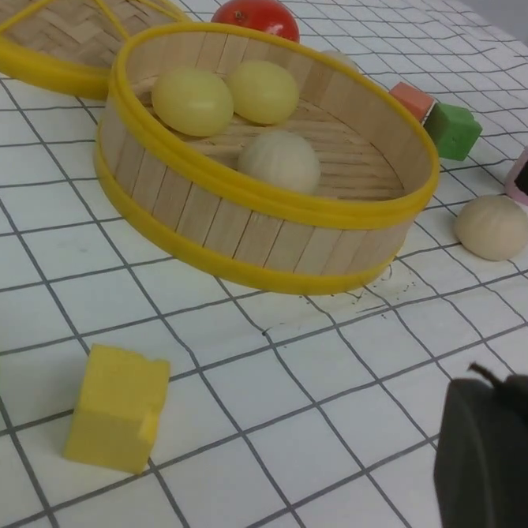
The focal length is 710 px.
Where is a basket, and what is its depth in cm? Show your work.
Pixel: (282, 241)
Opposite edges: (107, 100), (412, 222)
Span in the image = sqrt((412 - 107)^2 + (222 - 100)^2) = 328 px
Real span: about 19.7 cm
Depth = focal length * real span / span in the image = 710 * 19.7 / 328 = 42.6 cm
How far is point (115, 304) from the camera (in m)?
0.37
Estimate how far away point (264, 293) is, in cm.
41.8
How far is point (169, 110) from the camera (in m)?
0.45
